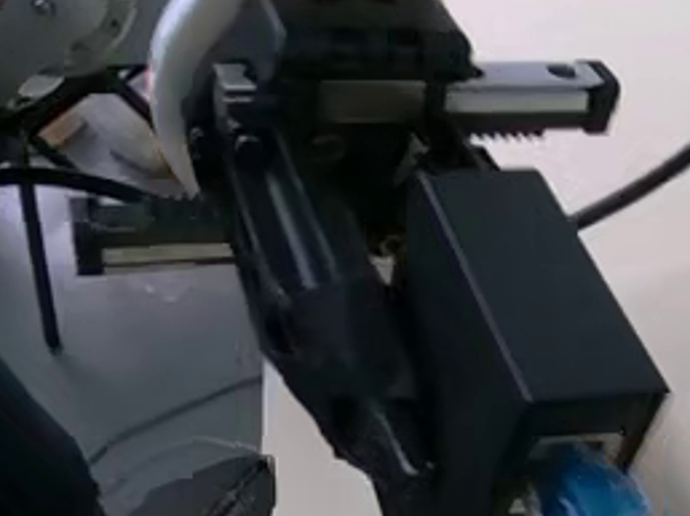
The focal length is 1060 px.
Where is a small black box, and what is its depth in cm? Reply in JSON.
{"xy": [533, 359], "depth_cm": 12.5}
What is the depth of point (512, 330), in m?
0.128
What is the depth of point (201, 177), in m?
0.184
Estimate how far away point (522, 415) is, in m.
0.121
